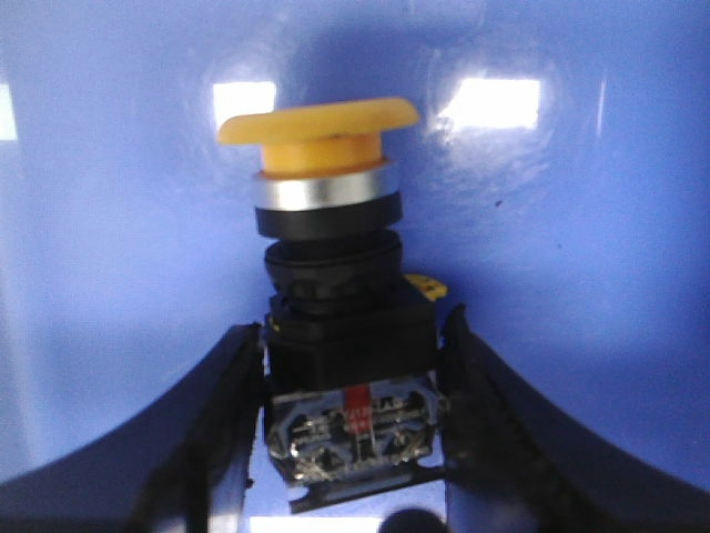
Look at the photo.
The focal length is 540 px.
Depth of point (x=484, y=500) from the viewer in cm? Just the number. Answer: 9.0
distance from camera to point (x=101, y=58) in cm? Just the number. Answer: 12.4
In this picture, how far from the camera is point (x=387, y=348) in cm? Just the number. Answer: 11.1
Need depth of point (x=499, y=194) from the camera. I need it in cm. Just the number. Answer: 12.7
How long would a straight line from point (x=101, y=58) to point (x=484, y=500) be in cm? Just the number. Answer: 12.0
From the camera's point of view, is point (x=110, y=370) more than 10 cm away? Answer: yes
